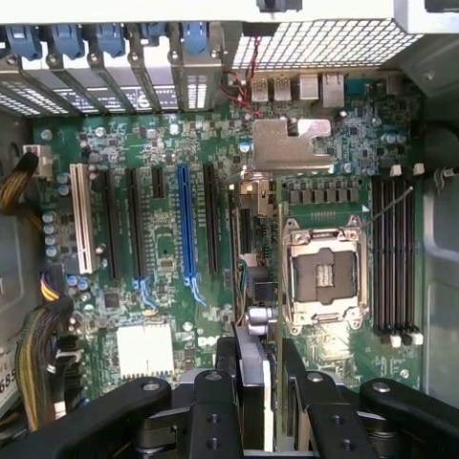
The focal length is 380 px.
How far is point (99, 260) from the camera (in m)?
0.31
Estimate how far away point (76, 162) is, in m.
0.30
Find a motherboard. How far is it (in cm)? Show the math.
Pixel: (176, 239)
Endpoints: (45, 245), (422, 231)
Apparent size = √((422 - 45)² + (245 - 231)²) = 377 px
Physical size ≈ 31.8 cm
Distance from the camera = focal length · physical size / apparent size = 380 · 31.8 / 377 = 32.1 cm
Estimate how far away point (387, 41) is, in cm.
22.8
